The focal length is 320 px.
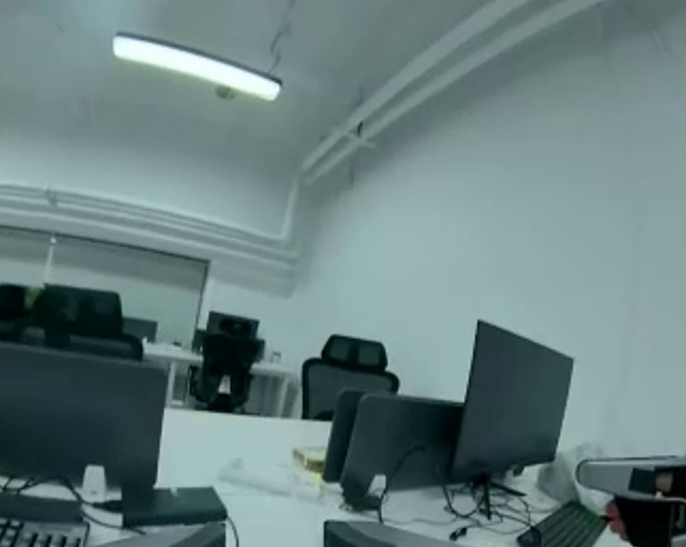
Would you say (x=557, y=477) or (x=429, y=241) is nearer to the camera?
(x=557, y=477)

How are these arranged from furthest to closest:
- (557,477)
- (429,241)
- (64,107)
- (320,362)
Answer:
(64,107)
(429,241)
(320,362)
(557,477)

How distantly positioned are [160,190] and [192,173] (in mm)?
396

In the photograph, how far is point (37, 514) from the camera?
222 millimetres

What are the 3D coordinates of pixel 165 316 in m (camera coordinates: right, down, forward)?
(-1.956, 0.399, 3.187)

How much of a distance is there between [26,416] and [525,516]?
1.151 m

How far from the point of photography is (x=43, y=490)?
0.985ft

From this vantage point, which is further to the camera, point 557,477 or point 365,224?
point 365,224

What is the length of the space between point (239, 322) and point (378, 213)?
4.875ft

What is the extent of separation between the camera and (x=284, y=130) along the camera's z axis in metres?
3.470

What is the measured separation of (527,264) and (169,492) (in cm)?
169.6

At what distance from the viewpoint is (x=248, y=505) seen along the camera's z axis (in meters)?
0.490

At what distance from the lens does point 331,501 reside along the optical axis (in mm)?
583

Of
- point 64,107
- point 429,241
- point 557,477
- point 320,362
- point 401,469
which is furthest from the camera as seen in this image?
point 64,107

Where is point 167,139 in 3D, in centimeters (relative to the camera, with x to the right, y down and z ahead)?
(-180.4, -155.3, 318.3)

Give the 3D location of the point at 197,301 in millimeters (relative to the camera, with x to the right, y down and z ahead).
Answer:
(-1637, 261, 3390)

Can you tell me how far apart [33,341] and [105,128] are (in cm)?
305.8

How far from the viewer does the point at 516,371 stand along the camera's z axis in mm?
780

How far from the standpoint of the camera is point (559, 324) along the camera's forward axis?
1.304 metres

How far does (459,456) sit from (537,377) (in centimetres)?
37.4

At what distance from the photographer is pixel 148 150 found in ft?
10.079

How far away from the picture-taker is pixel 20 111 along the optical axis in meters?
2.362

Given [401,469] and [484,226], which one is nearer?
[401,469]
